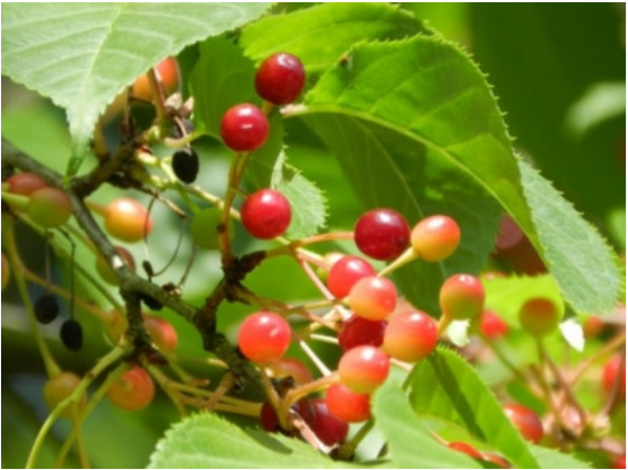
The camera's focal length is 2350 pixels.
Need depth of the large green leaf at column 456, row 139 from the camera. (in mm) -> 392 mm
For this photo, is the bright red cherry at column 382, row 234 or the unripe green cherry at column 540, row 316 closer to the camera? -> The bright red cherry
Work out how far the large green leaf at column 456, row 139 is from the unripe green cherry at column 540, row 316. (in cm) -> 9.3 cm
